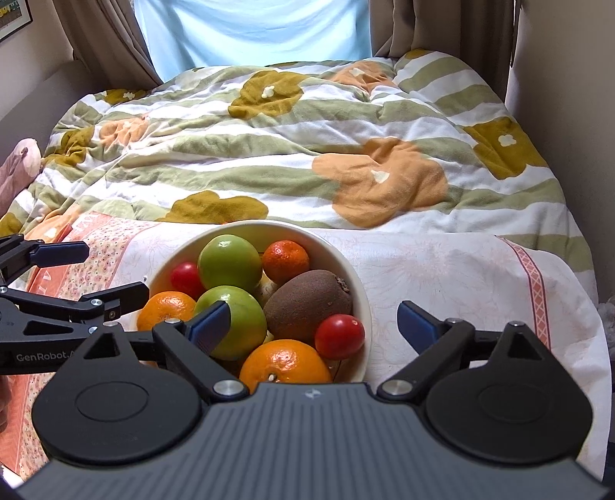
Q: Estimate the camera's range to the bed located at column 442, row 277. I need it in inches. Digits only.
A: 9.4
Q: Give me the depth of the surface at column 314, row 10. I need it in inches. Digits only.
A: 39.1
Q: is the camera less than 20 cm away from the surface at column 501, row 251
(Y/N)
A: N
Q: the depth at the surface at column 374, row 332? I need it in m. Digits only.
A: 0.219
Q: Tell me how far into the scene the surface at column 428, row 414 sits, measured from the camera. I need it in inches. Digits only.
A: 1.8
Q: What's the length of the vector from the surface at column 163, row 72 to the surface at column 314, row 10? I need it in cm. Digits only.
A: 89.9
